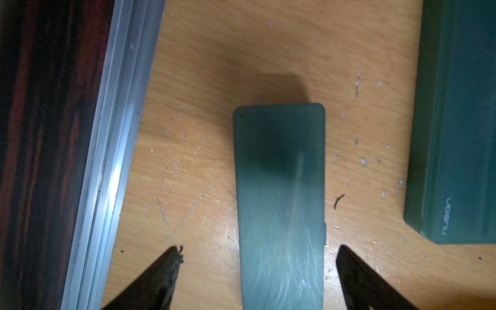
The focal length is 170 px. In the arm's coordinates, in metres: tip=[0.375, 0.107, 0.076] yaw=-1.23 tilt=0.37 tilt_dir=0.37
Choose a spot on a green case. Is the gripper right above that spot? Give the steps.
Green case: at (288, 229)
Going straight down, the gripper lands at: (254, 205)
Offset right in the image ≈ 0.024 m
Offset up in the image ≈ 0.001 m
Image right, in the arm's axes = (cos(yaw), sin(yaw)) = (cos(-1.23), sin(-1.23)) = (0.334, -0.942)
Image up, in the arm's axes = (-sin(yaw), cos(yaw)) = (0.942, 0.334)
Move = offset right * image right + offset up * image up = 0.024 * (0.334, -0.942) + 0.001 * (0.942, 0.334) = (0.009, -0.022) m
New position = tip + move = (0.375, 0.107) + (0.009, -0.022) = (0.384, 0.085) m
Distance to move = sqrt(0.009^2 + (-0.022)^2) = 0.024 m
Lined up (within 0.02 m)? 0.024 >= 0.02, so no
